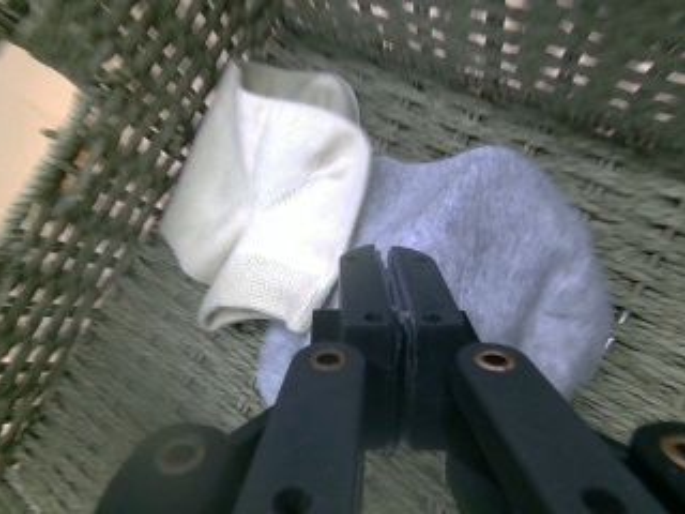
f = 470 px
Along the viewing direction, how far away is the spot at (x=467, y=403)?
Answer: Approx. 6.7 centimeters.
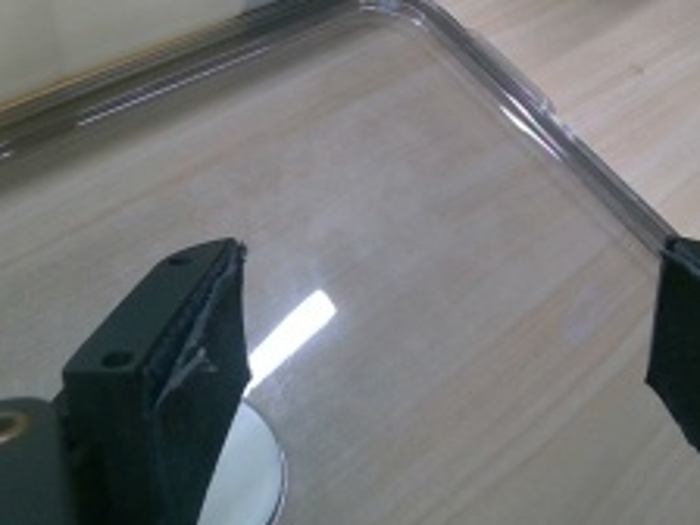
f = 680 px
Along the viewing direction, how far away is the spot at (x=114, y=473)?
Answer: Approx. 7.3 centimeters.
